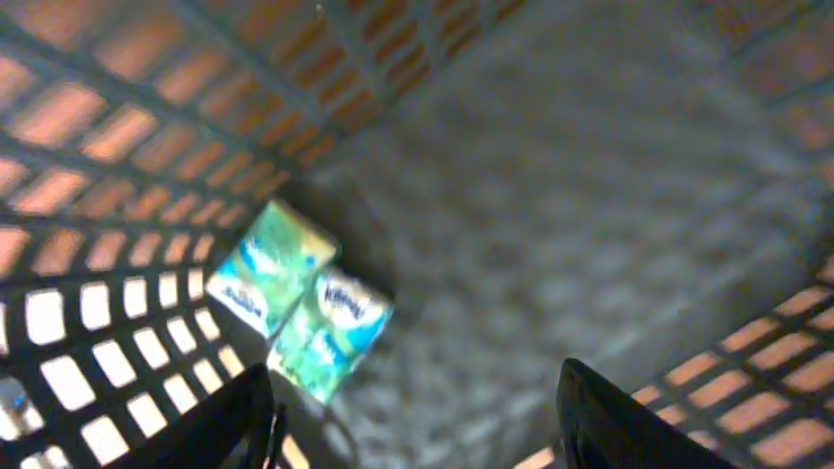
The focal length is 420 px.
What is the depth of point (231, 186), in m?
0.238
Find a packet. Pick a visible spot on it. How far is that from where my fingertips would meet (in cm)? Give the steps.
Where the fingertips would meet: pixel (414, 385), depth ~ 9.5 cm
Packet: pixel (258, 282), depth ~ 26.1 cm
Ahead = object depth - fingertip depth = 26.1 - 9.5 = 16.6 cm
Right of the fingertips ~ -9.8 cm
Down from the fingertips ~ -0.5 cm
Total distance = sqrt(ahead**2 + right**2 + down**2) = sqrt(16.6**2 + (-9.8)**2 + (-0.5)**2) = 19.3 cm
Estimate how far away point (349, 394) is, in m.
0.289
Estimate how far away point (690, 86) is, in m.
0.258
